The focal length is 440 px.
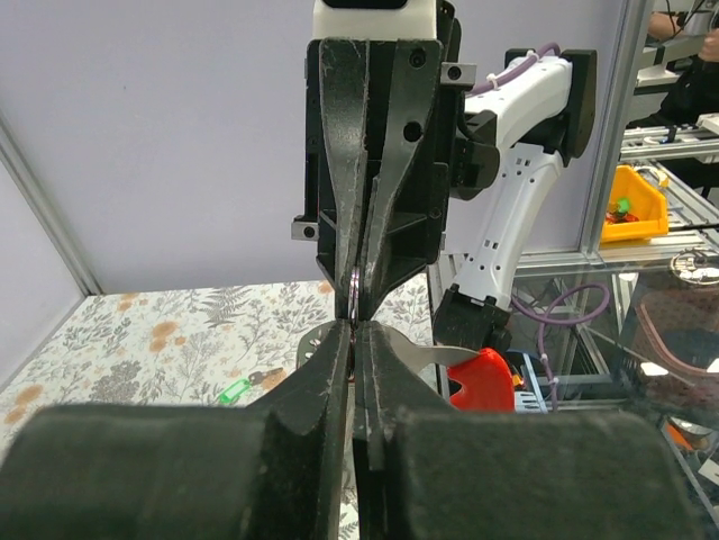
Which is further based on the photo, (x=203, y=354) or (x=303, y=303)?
(x=303, y=303)

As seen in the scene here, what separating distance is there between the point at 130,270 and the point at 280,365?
0.467 metres

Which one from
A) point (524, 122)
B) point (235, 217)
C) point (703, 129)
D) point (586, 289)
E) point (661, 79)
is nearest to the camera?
point (524, 122)

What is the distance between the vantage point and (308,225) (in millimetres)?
223

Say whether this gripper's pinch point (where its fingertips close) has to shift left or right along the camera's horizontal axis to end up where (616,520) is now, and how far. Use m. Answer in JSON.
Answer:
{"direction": "right", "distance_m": 0.021}

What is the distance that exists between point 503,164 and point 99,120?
67.7cm

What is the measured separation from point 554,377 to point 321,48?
1.799ft

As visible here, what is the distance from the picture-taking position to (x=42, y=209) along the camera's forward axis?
0.830 m

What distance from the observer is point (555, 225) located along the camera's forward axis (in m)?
0.808

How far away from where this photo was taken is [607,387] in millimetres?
573

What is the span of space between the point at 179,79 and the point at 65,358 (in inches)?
20.27

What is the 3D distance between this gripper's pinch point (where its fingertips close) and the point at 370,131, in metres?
0.084

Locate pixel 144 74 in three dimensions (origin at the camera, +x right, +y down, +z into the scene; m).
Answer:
(-0.353, -0.325, 0.700)

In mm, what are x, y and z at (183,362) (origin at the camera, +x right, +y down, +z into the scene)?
(-291, 141, 708)

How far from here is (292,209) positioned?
0.824 meters

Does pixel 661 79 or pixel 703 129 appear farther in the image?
pixel 661 79

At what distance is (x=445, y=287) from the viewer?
2.571 feet

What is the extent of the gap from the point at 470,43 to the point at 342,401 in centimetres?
70.1

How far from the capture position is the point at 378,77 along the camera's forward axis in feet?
0.593

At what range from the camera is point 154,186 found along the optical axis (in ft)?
2.665

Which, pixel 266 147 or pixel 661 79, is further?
pixel 661 79

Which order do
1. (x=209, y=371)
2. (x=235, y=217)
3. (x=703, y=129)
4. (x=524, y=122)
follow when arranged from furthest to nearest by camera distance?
(x=703, y=129)
(x=235, y=217)
(x=209, y=371)
(x=524, y=122)

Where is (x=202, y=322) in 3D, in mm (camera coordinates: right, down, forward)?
(-289, 84, 789)

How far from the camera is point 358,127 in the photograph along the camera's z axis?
173mm

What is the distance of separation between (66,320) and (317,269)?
50.4 centimetres

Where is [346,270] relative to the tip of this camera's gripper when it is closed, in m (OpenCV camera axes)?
(-0.002, -0.020, 0.003)

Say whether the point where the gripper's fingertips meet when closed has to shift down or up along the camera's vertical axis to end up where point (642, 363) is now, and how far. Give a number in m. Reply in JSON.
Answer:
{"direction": "down", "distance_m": 0.103}
